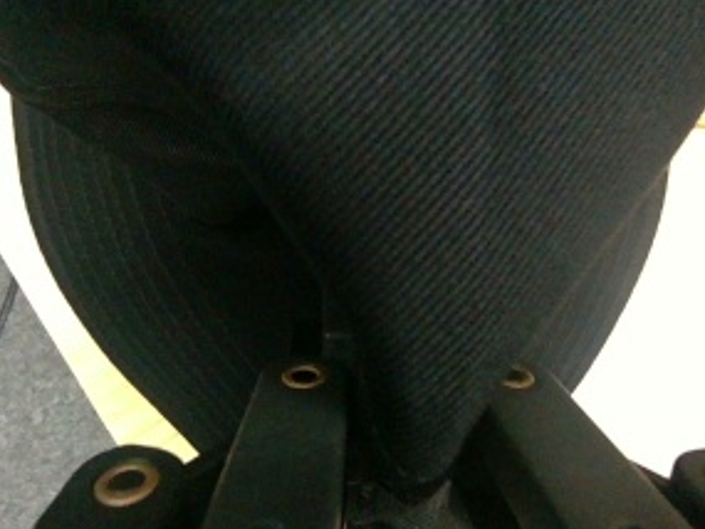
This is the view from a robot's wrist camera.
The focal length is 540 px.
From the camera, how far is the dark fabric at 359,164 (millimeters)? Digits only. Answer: 59
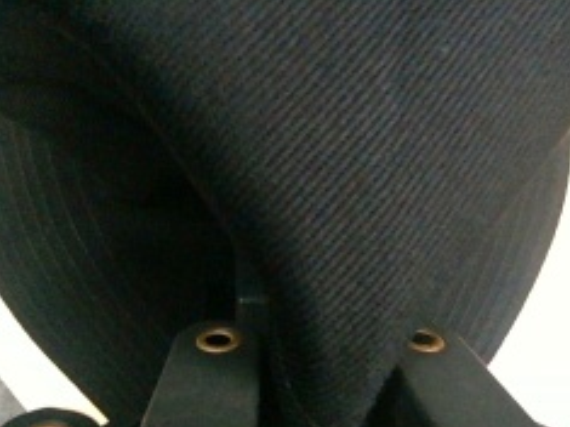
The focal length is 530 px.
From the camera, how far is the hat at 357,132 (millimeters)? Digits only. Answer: 61
